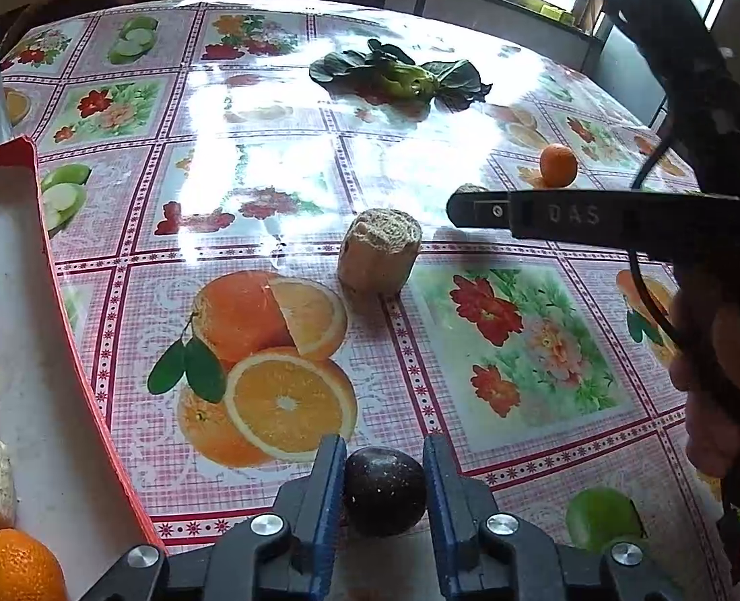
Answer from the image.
Determine whether the surface at (216,406) or the dark round fruit @ (384,490) is closer to the camera.
the dark round fruit @ (384,490)
Can you tell how far the surface at (444,276) is from the camera in centimetres?
20.6 centimeters
Give the 3D distance separating the dark round fruit @ (384,490) and the surface at (216,406). (Unit: centimetres)
6.8 centimeters
Not the pixel distance, the real one: how far is the surface at (240,248) from the surface at (444,276) in centimetres?
10.1 centimeters
What's the as-the-crow-flies distance from the surface at (586,587) to the surface at (440,159) in centimetres?
28.3 centimeters
